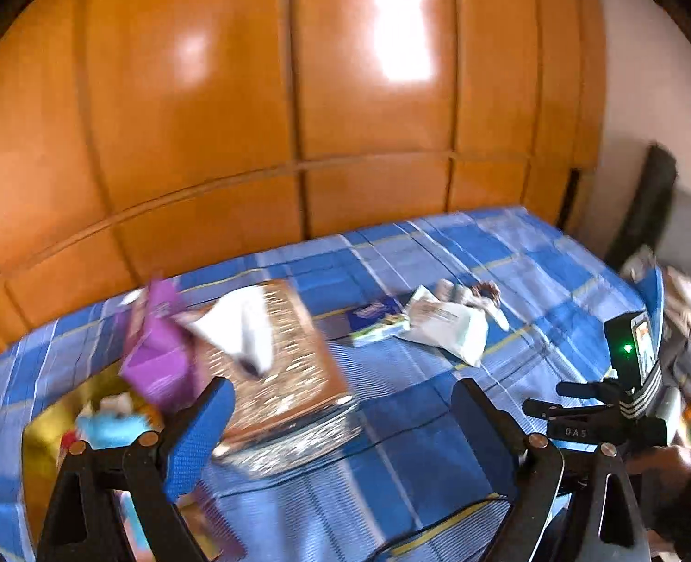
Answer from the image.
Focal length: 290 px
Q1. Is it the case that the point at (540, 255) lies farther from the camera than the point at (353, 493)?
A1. Yes

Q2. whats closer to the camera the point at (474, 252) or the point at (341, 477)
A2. The point at (341, 477)

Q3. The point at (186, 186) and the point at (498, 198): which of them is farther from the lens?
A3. The point at (498, 198)

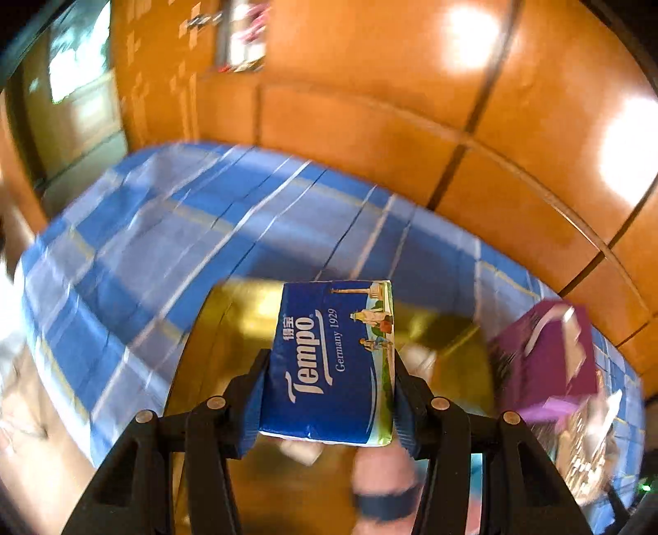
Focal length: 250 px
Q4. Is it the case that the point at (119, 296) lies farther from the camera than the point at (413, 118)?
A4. No

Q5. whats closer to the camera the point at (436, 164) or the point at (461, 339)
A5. The point at (461, 339)

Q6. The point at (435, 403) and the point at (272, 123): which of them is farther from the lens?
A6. The point at (272, 123)

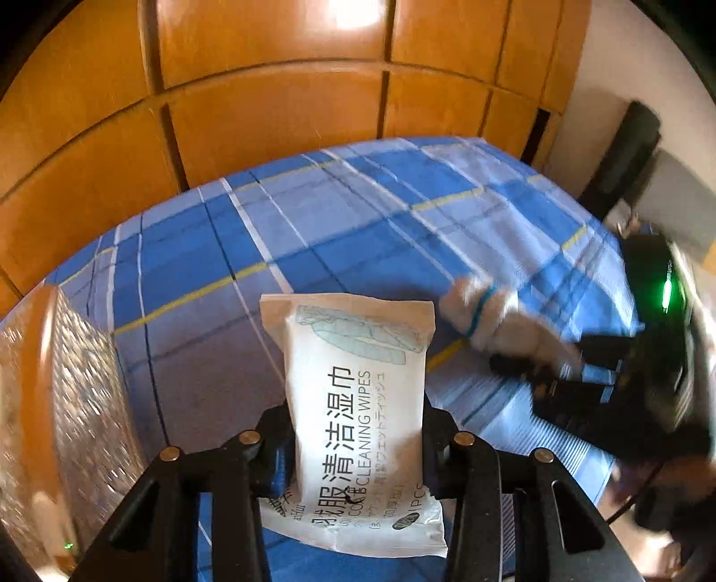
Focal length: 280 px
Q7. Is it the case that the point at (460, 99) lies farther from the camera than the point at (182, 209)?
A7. Yes

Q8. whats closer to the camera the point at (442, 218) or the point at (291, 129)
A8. The point at (442, 218)

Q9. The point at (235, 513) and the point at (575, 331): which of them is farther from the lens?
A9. The point at (575, 331)

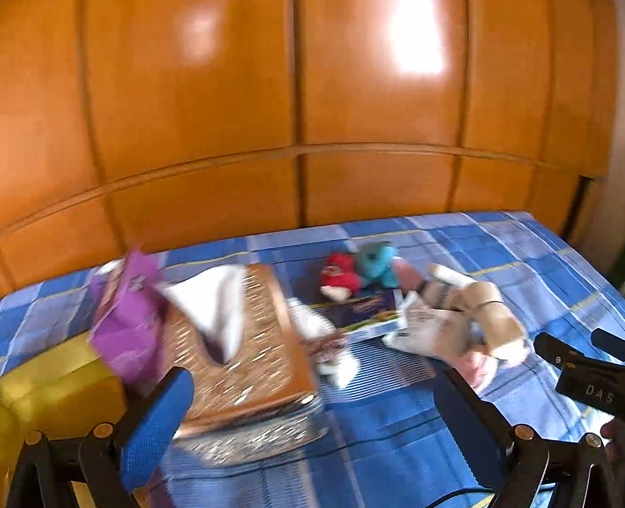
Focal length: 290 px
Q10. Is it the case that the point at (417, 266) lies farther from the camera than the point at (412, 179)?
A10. No

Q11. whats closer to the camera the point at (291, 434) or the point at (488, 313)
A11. The point at (291, 434)

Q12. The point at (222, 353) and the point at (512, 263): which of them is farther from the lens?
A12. The point at (512, 263)

